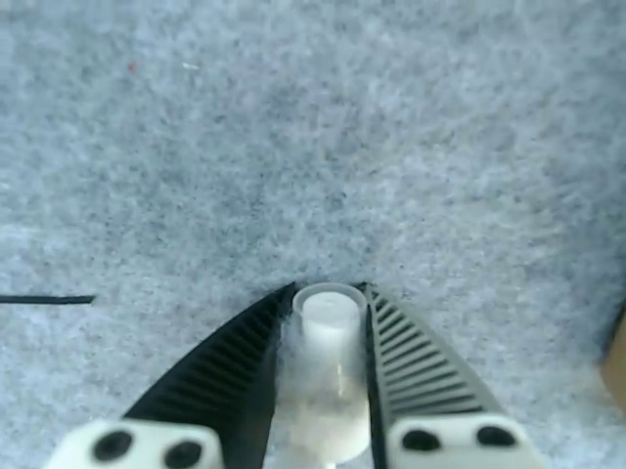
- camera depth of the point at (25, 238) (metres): 0.112
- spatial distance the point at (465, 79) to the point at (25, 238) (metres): 0.109
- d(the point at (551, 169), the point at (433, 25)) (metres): 0.040
